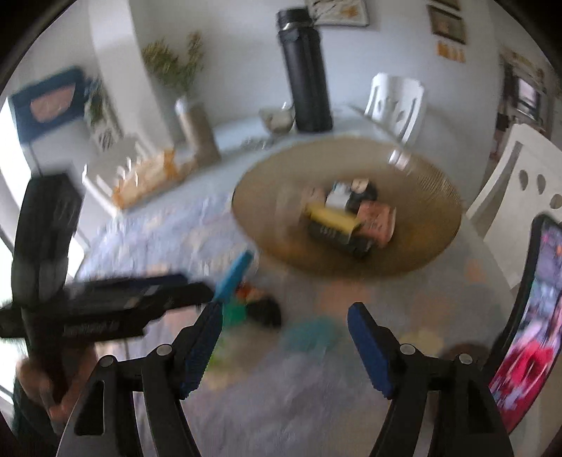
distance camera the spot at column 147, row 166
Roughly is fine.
0.43m

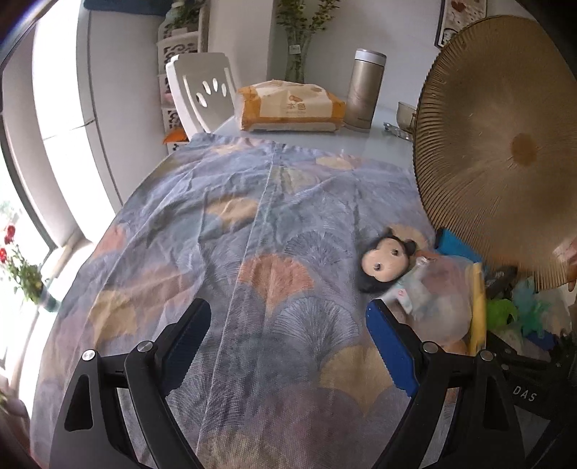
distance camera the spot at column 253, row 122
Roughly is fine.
0.33m

